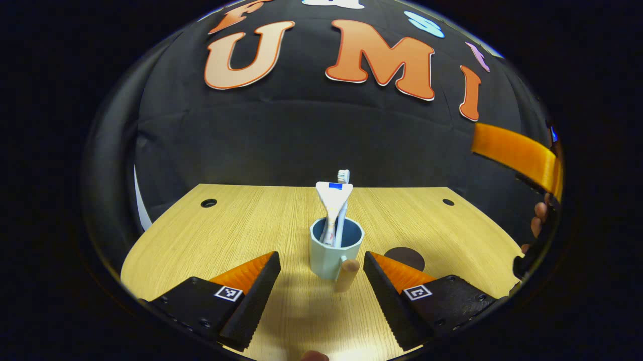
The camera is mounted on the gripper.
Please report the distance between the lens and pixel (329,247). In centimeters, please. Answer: Somewhere near 20 centimeters.
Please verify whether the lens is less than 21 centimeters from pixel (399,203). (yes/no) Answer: no
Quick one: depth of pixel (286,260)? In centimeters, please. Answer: Its depth is about 28 centimeters.
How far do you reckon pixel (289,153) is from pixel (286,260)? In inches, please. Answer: About 15 inches, straight-line.
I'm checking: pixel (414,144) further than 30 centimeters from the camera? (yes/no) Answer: yes
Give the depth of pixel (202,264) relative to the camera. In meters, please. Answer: Roughly 0.22 meters.
